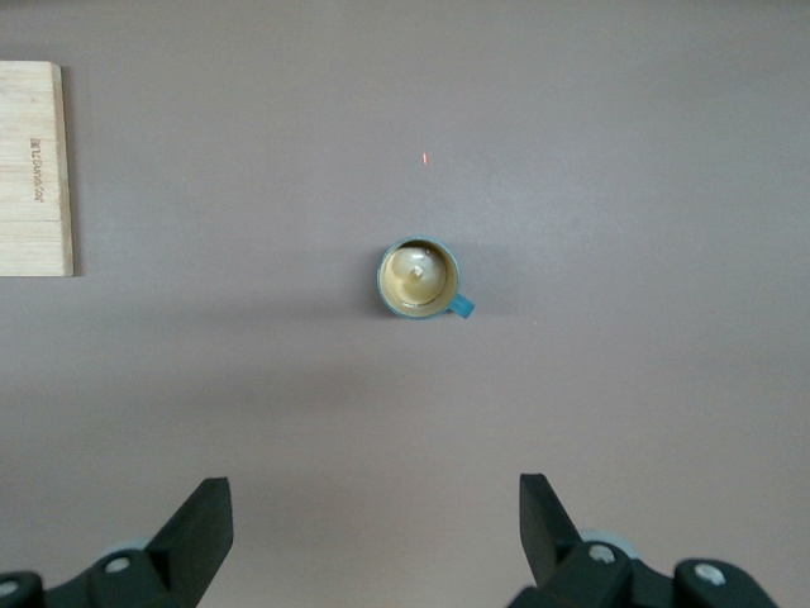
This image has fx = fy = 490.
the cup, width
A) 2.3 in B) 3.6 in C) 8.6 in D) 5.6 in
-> B
